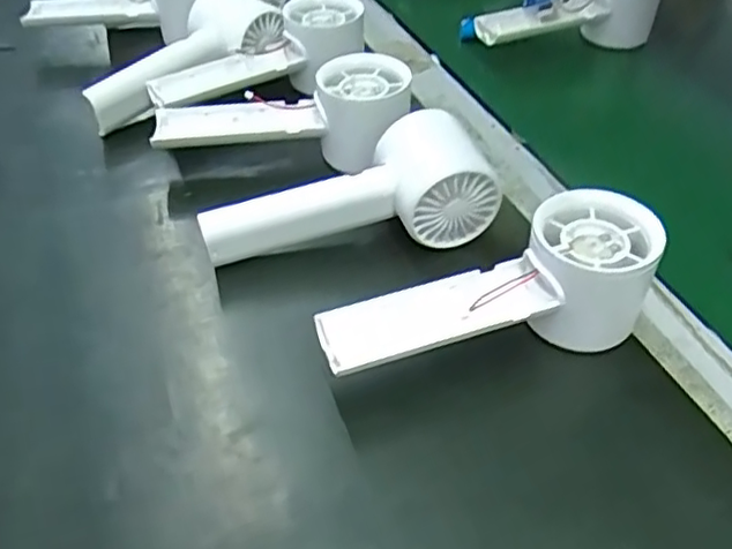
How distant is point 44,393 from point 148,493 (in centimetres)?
8.3

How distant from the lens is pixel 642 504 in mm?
283

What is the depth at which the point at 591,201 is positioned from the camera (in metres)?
0.336

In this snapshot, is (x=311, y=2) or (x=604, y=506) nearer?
(x=604, y=506)

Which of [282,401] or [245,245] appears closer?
[282,401]

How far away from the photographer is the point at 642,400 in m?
0.325

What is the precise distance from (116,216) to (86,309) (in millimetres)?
77

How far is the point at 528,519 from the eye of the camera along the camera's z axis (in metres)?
0.282

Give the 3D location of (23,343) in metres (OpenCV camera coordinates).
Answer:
(-0.170, 0.034, 0.353)

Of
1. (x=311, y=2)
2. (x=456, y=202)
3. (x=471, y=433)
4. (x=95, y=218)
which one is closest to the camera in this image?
(x=471, y=433)

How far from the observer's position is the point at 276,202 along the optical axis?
373 mm

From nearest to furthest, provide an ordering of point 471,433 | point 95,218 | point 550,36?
point 471,433, point 95,218, point 550,36

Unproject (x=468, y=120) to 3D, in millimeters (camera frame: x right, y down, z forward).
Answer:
(72, -108, 498)

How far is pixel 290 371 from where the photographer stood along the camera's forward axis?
0.332 metres

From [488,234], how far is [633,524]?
172 mm

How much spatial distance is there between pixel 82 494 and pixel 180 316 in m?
0.100

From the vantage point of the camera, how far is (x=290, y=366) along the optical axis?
0.335 m

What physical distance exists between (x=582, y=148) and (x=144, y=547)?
0.520 m

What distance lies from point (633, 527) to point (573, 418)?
0.181 feet

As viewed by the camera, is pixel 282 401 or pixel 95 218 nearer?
pixel 282 401

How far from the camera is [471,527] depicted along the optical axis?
281mm

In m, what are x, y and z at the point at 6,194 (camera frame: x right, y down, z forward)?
(-0.222, -0.050, 0.439)

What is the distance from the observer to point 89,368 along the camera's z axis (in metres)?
0.341
